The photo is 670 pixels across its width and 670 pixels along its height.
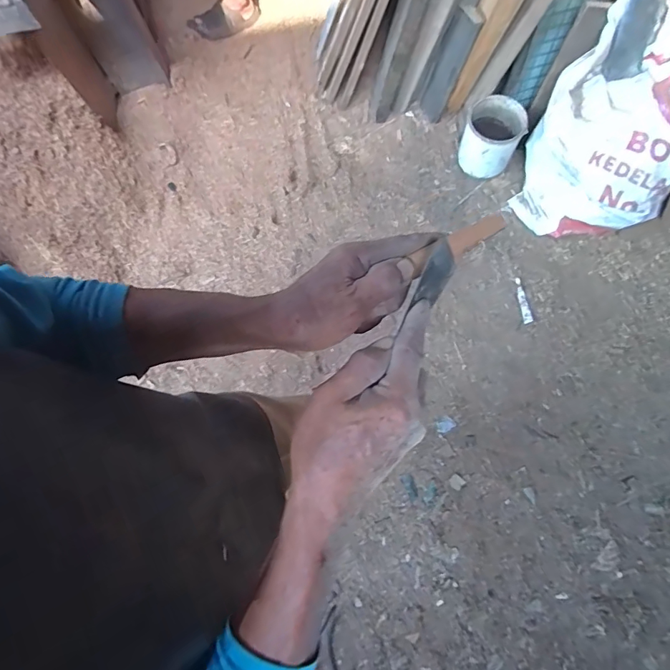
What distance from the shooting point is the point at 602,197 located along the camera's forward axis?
1.27 m

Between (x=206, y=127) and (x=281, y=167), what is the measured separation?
30.8cm

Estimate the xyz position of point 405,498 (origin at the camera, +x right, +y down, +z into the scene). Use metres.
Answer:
(0.209, 0.485, 1.302)

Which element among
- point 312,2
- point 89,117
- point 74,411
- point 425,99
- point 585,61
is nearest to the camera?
point 74,411

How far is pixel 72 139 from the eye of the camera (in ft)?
4.43

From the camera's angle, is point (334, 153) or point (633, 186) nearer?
point (633, 186)

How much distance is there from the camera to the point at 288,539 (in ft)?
0.90

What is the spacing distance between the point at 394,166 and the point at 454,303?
528mm

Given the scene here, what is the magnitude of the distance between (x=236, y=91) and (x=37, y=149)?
70.6 centimetres

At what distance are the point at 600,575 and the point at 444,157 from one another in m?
1.40

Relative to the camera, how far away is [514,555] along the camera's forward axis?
1258mm

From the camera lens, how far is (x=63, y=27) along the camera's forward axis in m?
1.33

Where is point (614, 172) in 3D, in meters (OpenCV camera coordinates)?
(0.773, -0.448, 1.213)

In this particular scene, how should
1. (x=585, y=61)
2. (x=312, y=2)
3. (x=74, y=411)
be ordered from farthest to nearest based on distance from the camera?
(x=312, y=2) > (x=585, y=61) > (x=74, y=411)

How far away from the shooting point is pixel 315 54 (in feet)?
5.35

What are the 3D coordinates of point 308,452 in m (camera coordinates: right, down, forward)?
(-0.017, 0.075, 0.281)

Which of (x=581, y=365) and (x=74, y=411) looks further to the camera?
(x=581, y=365)

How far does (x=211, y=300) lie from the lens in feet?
1.16

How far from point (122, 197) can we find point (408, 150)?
99.2 cm

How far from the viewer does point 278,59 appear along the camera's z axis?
1659 millimetres

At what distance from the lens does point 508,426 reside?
1354 mm

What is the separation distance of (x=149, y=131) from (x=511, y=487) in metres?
1.73

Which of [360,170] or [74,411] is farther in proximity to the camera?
[360,170]
